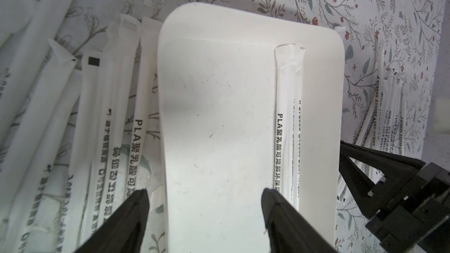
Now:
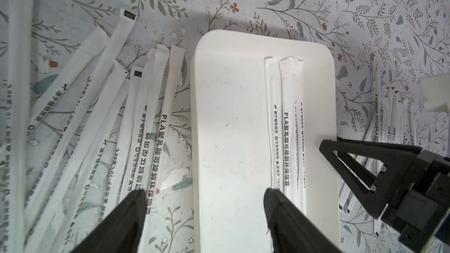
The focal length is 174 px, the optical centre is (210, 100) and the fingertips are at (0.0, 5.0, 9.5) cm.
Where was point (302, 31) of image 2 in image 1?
[312, 2]
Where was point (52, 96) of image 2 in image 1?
out of view
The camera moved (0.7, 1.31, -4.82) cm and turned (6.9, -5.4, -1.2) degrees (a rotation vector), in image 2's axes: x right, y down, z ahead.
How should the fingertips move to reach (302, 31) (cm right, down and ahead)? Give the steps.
Same point in image 1: (312, 2)
Lens distortion: small
Without the rotation = (312, 2) rotated by (-6.9, 5.4, 1.2) degrees = (330, 25)
Parallax in x = 330 - 302 = 28 px
Pixels from centre = 330 - 210 = 120 px
Depth = (focal length * move right - pixels from centre * move ahead) / parallax = (174 * 0.7 - 120 * (-4.82)) / 28 = (121.8 - (-578.4)) / 28 = 700.2 / 28 = 25.0 cm
Right of the camera: about 13.4 cm
Down from the camera: about -9.3 cm
Offset = (right, down, depth) - fingertips = (13.4, -9.3, 25.0) - (0.0, 5.0, 9.5) = (13.4, -14.3, 15.5) cm
Between the fingers? no
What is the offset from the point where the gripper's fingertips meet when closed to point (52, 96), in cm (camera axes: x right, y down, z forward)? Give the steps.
Same point in image 1: out of view, so can't triangulate
Estimated depth: about 13.9 cm
Right of the camera = (x - centre x) * depth / focal length = (52 - 210) * 13.9 / 174 = -12.6 cm
Down from the camera = (y - centre y) * depth / focal length = (96 - 100) * 13.9 / 174 = -0.3 cm
Offset = (right, down, depth) - fingertips = (-12.6, -0.3, 13.9) - (0.0, 5.0, 9.5) = (-12.6, -5.3, 4.4) cm
Between the fingers? no
